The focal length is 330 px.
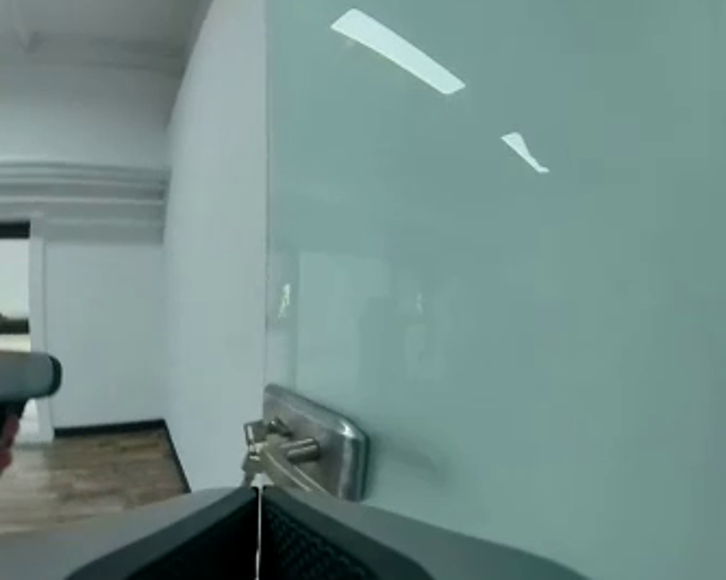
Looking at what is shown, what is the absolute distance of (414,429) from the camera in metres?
0.23

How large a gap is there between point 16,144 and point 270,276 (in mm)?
2434

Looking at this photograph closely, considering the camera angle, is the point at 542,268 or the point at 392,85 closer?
the point at 542,268

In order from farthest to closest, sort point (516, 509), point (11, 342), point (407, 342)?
point (11, 342) > point (407, 342) > point (516, 509)

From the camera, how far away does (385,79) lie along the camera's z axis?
25.5cm

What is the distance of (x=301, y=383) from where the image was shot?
13.12 inches

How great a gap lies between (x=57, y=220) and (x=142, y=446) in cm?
167.1

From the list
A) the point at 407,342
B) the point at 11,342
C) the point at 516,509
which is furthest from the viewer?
the point at 11,342

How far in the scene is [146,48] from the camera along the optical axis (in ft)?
6.14

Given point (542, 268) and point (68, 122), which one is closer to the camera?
point (542, 268)

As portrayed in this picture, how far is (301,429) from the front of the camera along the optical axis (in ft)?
1.00

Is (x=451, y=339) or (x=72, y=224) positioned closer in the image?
(x=451, y=339)

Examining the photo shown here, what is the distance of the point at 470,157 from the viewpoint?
0.21m

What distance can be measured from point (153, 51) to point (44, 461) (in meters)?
3.07

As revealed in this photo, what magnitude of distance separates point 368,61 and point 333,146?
0.269ft

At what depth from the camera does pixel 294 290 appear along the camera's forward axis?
34.7 cm

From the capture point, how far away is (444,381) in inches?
8.52

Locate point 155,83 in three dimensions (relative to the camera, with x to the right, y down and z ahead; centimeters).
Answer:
(-143.3, -162.4, 193.5)

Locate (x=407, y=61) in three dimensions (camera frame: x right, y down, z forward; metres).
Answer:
(0.043, -0.175, 0.238)

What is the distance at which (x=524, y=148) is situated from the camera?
182 mm

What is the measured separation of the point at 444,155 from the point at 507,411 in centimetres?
16.3

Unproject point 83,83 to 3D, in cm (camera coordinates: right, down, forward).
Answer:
(-183.0, -156.9, 158.1)

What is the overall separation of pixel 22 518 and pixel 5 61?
2947 mm
